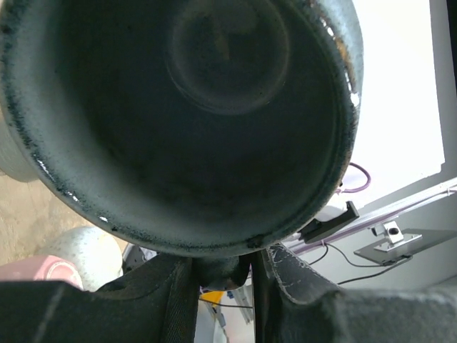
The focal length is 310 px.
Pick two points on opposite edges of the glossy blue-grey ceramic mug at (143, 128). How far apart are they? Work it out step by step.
Real size ≈ 8.1 cm
Edge pixels: (9, 128), (355, 128)
Size in the image = 355 - 9 = 346 px
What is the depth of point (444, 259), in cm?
315.9
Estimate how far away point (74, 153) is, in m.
0.088
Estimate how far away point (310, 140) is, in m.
0.097
